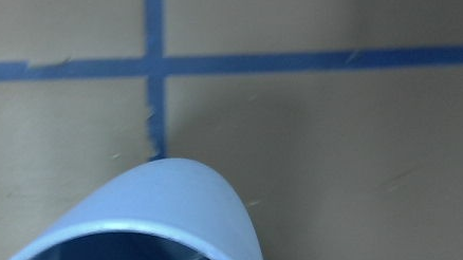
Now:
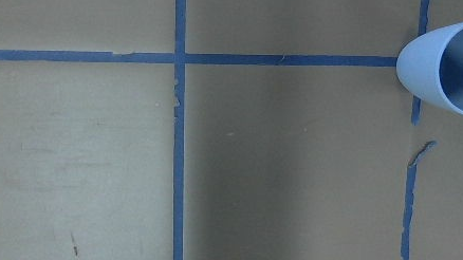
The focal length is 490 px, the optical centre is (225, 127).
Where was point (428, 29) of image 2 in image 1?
out of view
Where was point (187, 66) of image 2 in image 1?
[170, 80]
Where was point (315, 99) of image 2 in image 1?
[414, 132]
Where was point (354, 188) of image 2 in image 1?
out of view
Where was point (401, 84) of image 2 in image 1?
out of view
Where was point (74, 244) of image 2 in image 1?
out of view
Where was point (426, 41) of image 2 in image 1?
out of view
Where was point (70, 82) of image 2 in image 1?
out of view
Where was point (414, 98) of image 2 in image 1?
out of view
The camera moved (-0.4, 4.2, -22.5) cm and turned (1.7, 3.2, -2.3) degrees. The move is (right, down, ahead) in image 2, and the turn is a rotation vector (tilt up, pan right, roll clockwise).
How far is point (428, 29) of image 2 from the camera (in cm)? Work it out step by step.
Match in image 1: out of view, so can't triangulate
Depth by eye ≈ 48.7 cm
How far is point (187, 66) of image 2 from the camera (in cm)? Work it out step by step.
Match in image 1: (170, 80)
Lens distortion: small
Without the rotation = (170, 80) rotated by (-1.7, -3.2, 2.3) degrees = (144, 92)
Disparity in x = 144 − 187 = -43 px
Pixels from centre = 144 − 225 = -81 px
Depth = (focal length × move right − pixels from centre × move ahead) / disparity = (490 × (-0.4) − (-81) × (-22.5)) / (-43) = (-196 − 1822.5) / (-43) = -2018.5 / (-43) = 46.9 cm
